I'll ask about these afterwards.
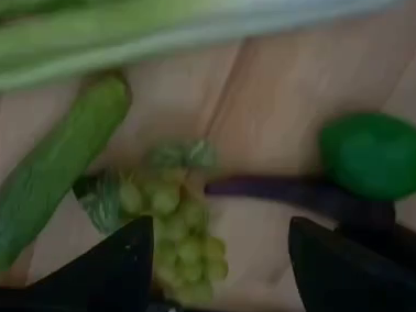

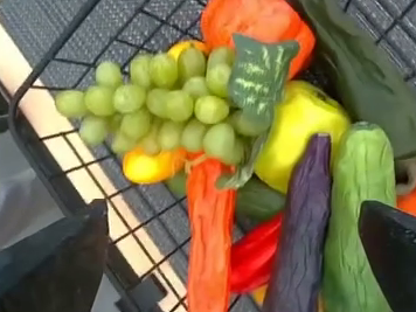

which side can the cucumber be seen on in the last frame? Right
